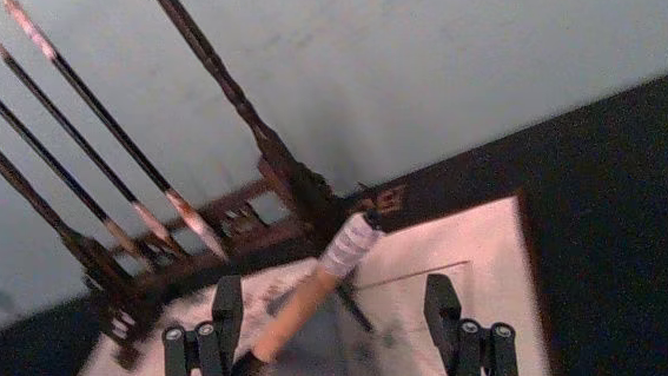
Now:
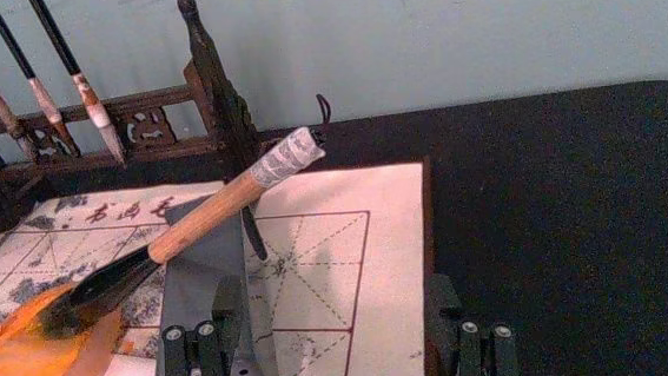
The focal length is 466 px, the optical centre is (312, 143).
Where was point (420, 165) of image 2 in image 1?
[514, 199]
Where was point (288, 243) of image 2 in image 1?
[392, 310]
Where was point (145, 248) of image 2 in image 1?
[249, 349]
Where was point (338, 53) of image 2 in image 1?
[401, 104]
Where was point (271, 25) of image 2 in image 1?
[331, 96]
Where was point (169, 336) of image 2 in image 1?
on the gripper
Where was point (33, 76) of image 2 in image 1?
[136, 201]
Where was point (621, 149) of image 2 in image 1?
out of view
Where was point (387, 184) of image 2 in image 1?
[481, 227]
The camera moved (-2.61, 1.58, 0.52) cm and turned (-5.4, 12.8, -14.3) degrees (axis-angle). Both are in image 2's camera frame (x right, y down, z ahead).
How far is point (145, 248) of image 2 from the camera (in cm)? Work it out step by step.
Same point in image 1: (249, 349)
Lens distortion: small
Corrected for the turn = (249, 349) rotated by (5.4, -12.8, 14.3) degrees = (97, 275)
Disparity in x = 97 - 145 = -48 px
Pixels from centre = 97 - 312 = -215 px
Depth = (focal length × move right - pixels from centre × move ahead) / disparity = (466 × (-2.61) - (-215) × 0.52) / (-48) = (-1216.26 - (-111.8)) / (-48) = -1104.46 / (-48) = 23.0 cm
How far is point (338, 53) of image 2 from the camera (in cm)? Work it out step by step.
Same point in image 1: (401, 104)
Lens distortion: small
Corrected for the turn = (401, 104) rotated by (5.4, -12.8, 14.3) degrees = (309, 71)
Disparity in x = 309 - 338 = -29 px
Pixels from centre = 309 - 312 = -3 px
Depth = (focal length × move right - pixels from centre × move ahead) / disparity = (466 × (-2.61) - (-3) × 0.52) / (-29) = (-1216.26 - (-1.56)) / (-29) = -1214.7 / (-29) = 41.9 cm
